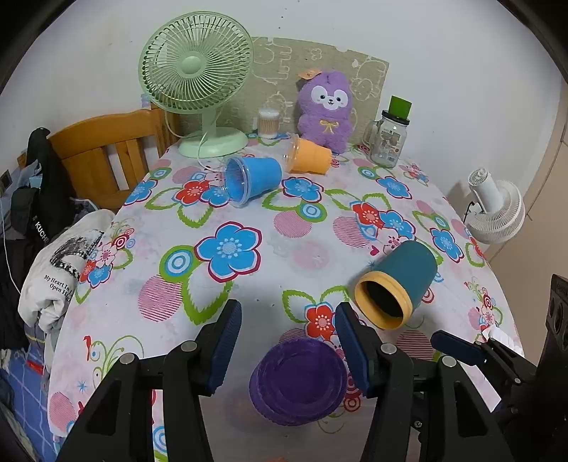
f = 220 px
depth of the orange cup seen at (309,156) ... 373 mm
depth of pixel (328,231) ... 307 mm
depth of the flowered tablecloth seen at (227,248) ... 269 mm
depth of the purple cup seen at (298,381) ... 106 mm
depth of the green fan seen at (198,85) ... 285 mm
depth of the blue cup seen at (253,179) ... 293 mm
